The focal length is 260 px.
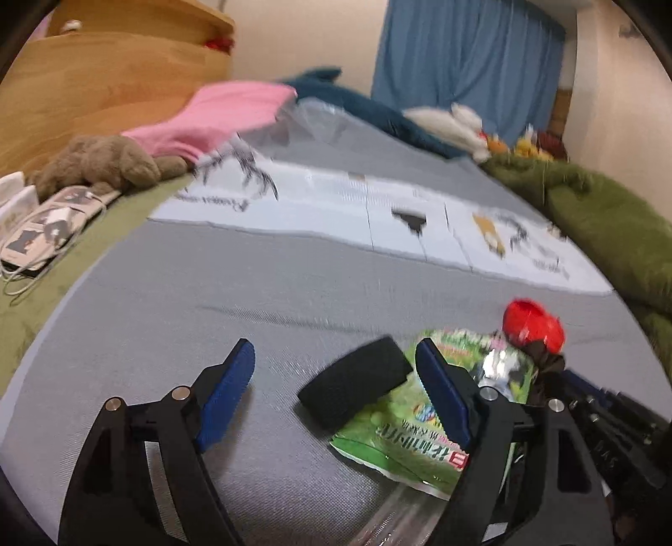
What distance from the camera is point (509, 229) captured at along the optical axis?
45.8cm

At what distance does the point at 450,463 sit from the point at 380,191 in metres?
0.405

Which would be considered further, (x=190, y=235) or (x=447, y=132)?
(x=447, y=132)

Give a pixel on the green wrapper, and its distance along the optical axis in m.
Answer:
[420, 437], 0.117 m

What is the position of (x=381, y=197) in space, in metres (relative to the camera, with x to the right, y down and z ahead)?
(0.072, -0.124, 0.405)

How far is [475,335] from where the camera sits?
16.4cm

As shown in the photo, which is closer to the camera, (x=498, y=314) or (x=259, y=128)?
(x=498, y=314)

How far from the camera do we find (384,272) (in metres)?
0.253

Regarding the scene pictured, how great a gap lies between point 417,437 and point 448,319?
0.124 metres

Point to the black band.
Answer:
(357, 387)

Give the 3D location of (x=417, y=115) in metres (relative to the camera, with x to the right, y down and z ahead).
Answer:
(0.473, -0.929, 1.262)

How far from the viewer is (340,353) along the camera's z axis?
17.0cm

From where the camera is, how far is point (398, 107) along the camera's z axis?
1.531 m

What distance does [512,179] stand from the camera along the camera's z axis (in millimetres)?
810

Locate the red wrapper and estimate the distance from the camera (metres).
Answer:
(531, 326), 0.191 metres

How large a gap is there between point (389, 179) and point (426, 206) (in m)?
0.150

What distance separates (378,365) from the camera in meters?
0.116

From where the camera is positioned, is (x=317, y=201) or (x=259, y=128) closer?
(x=317, y=201)

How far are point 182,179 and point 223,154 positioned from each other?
0.087m

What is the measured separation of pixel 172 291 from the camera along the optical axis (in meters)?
0.182
